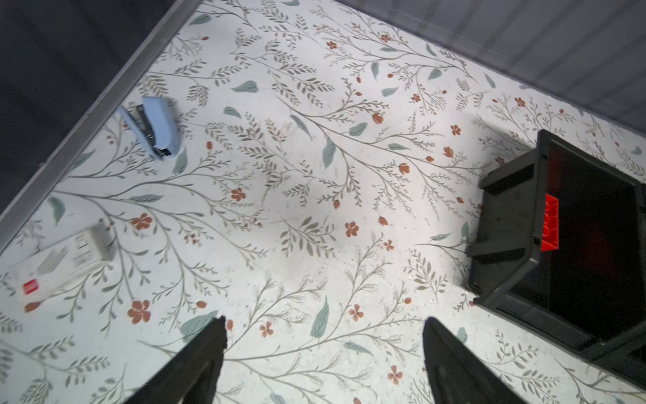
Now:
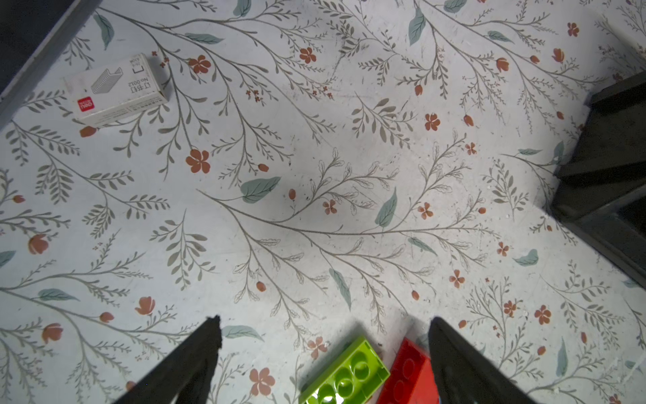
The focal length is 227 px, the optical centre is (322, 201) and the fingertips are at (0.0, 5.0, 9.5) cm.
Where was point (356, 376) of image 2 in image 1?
out of view
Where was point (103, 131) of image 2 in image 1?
[47, 302]
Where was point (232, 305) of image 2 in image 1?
out of view
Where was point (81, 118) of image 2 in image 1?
[25, 299]
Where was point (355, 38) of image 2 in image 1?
[278, 172]
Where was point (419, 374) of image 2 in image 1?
out of view
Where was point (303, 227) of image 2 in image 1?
[242, 356]
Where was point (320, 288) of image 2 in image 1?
out of view
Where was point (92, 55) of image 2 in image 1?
[43, 232]
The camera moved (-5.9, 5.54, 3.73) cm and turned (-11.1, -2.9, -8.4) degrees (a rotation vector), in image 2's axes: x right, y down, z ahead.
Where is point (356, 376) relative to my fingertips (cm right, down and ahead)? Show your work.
In image 1: out of view, so can't triangulate
Depth by eye ≈ 16.7 cm
Right of the camera ≈ 2.5 cm
Down from the camera ≈ 12.1 cm
From the fingertips = (right, down, depth) - fingertips = (2.5, 12.1, 16.7) - (0.0, 5.0, 9.5) = (2.5, 7.1, 7.2) cm
Is that point where the fingertips would close? no
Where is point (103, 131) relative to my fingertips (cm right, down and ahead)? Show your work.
In image 1: (47, 302)
Lens distortion: small, but non-square pixels can throw off triangulation
Depth by eye ≈ 16.9 cm
Right of the camera ≈ -16.4 cm
Down from the camera ≈ -4.9 cm
From the fingertips = (right, down, depth) - fingertips = (-16.4, -4.9, 16.9) - (0.0, 5.0, 9.5) = (-16.4, -9.9, 7.4) cm
Is that point where the fingertips would close? no
